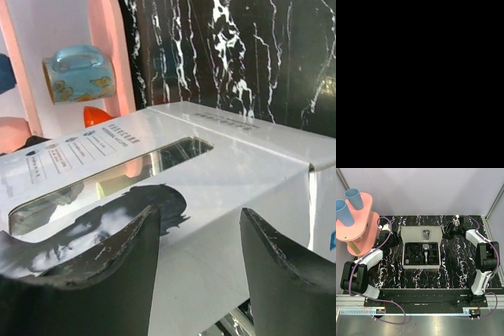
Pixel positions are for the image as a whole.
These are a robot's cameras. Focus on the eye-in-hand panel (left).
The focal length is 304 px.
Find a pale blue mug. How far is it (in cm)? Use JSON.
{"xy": [79, 74], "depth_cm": 52.9}
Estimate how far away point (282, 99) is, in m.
0.269
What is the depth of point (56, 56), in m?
0.498
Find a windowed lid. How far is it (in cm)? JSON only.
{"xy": [184, 172], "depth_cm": 20.9}
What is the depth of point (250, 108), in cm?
31.0
